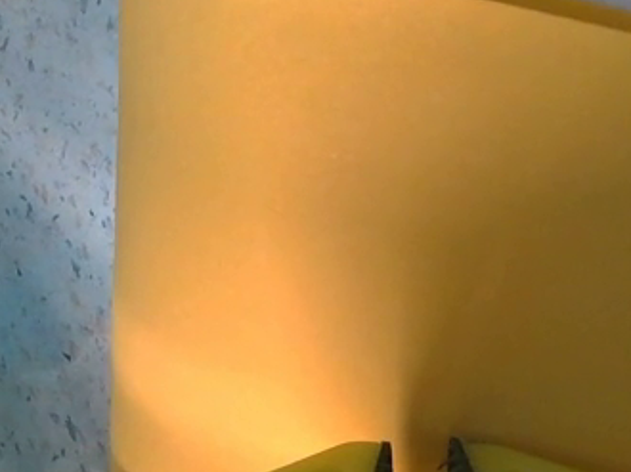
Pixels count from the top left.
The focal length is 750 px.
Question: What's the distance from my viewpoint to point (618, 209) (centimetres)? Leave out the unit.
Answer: 6.8

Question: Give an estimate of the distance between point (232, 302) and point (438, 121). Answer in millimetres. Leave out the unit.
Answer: 45

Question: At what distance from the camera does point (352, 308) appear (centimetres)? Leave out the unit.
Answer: 9.3

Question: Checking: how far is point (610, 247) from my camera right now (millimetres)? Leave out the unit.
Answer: 70

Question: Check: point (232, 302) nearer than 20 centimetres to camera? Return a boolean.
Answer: True

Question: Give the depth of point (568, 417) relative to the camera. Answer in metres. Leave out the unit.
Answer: 0.079

